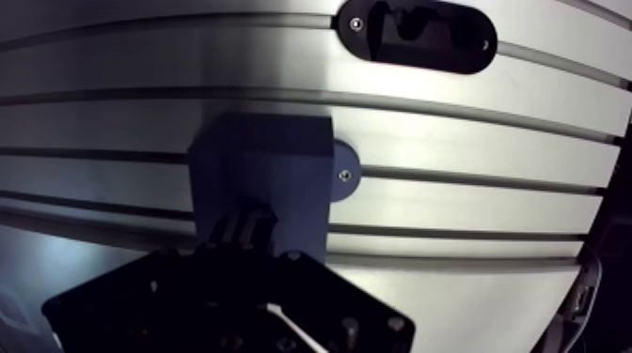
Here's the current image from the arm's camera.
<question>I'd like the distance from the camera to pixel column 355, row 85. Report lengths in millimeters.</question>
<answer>224 millimeters from the camera.</answer>
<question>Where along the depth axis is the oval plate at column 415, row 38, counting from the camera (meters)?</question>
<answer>Looks like 0.193 meters.</answer>
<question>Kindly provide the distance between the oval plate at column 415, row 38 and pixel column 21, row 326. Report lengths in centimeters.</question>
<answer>Looks like 58.9 centimeters.</answer>
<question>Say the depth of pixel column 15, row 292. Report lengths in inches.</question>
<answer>About 13.0 inches from the camera.</answer>
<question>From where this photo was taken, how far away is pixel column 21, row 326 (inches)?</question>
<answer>14.4 inches or so.</answer>
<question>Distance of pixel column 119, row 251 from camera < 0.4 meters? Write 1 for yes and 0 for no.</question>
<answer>1</answer>
